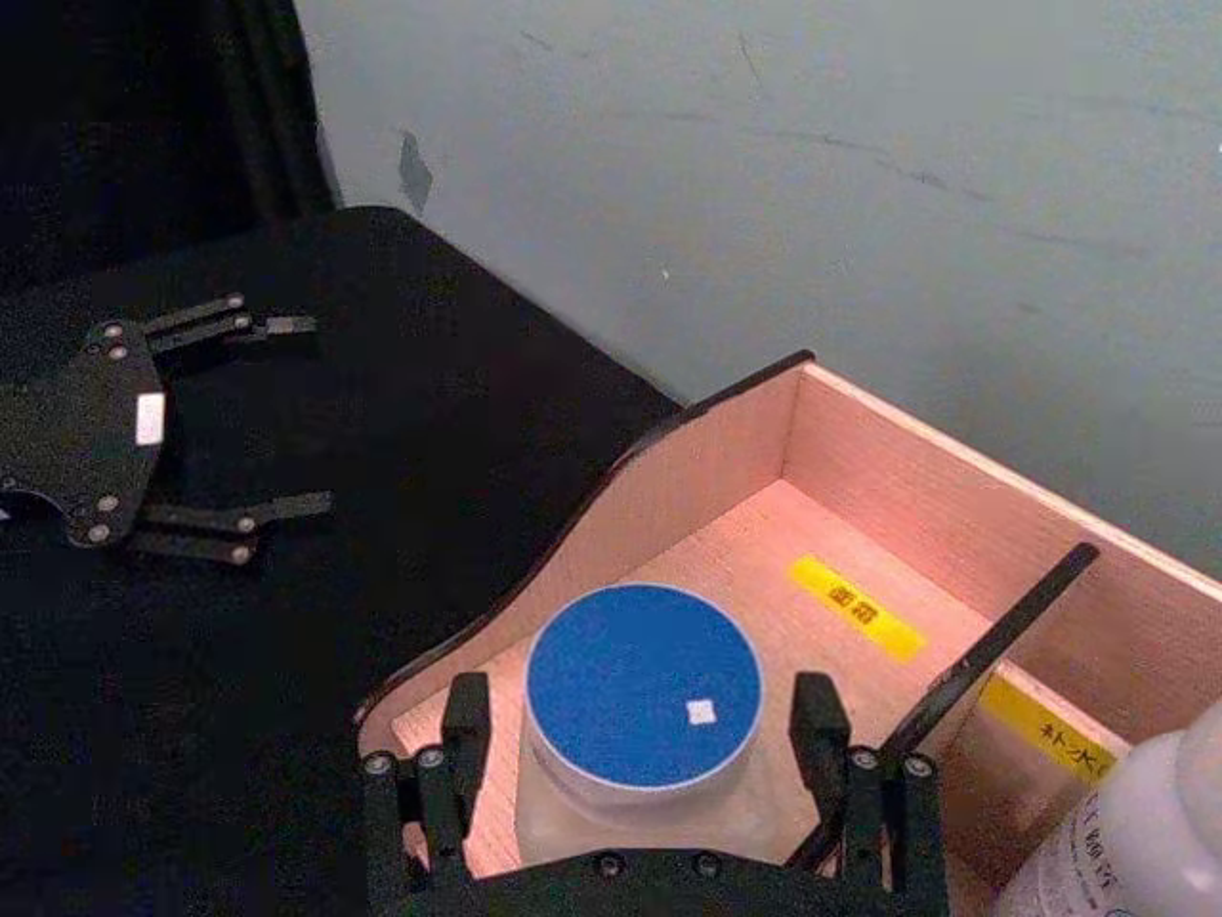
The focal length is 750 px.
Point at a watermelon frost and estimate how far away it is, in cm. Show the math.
Pixel: (644, 694)
Edges: (523, 724), (758, 718)
Size in the image = sqrt((758 - 523)^2 + (724 - 718)^2) = 235 px
Actual size: about 4.4 cm
Distance from the camera = focal length * actual size / size in the image = 750 * 4.4 / 235 = 14.0 cm
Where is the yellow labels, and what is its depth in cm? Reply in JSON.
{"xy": [858, 604], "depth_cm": 25.3}
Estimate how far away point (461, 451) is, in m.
0.453
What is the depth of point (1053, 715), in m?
0.176
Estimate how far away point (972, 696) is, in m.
0.184
